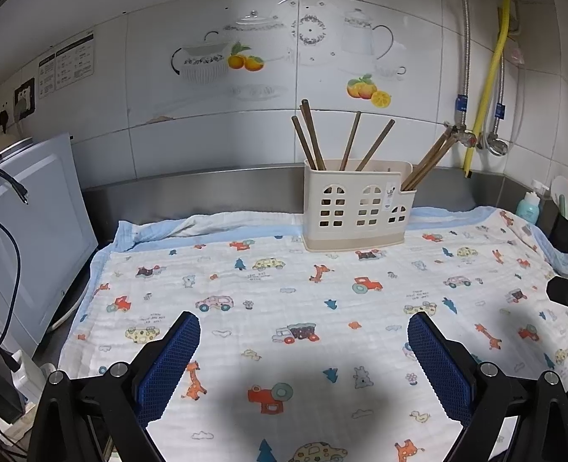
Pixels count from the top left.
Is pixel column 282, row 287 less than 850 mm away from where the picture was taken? Yes.
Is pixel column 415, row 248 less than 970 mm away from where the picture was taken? Yes.
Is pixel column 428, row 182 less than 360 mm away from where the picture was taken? No.
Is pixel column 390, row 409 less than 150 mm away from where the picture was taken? No.
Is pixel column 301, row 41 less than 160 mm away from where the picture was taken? No.
